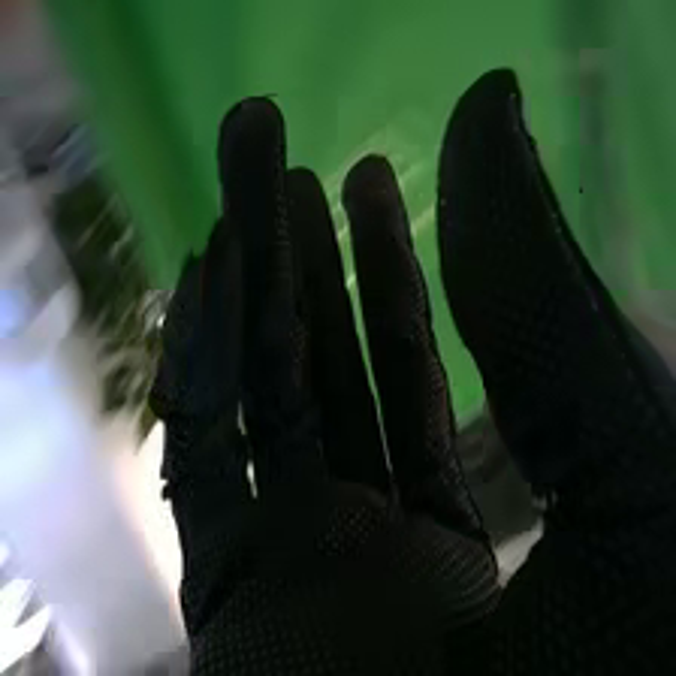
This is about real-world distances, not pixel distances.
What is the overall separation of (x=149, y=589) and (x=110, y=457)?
687 mm

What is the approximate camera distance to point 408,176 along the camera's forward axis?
3.818 ft

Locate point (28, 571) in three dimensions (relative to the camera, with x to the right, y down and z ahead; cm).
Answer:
(-239.0, 101.8, 259.0)

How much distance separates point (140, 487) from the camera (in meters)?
2.53

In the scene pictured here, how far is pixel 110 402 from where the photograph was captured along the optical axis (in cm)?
241.9

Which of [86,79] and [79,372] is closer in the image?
[86,79]

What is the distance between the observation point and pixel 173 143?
1192mm

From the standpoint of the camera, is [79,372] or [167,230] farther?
[79,372]

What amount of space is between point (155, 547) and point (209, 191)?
2.09 metres

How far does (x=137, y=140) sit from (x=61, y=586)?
8.315ft

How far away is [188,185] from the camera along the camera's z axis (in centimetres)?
121.7

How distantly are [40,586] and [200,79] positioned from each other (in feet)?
9.35

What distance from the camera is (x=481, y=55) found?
1.08 m

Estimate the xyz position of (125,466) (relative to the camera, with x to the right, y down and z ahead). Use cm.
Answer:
(-159.2, 54.3, 249.4)

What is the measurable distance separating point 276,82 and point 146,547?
2.41 m

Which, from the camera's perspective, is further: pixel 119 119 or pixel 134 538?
pixel 134 538

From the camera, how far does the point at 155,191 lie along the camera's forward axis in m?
1.21

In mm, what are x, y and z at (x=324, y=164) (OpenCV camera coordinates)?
(-58, -332, 1178)

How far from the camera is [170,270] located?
1265 mm

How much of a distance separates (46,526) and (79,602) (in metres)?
0.43

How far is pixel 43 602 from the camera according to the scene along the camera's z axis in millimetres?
2649
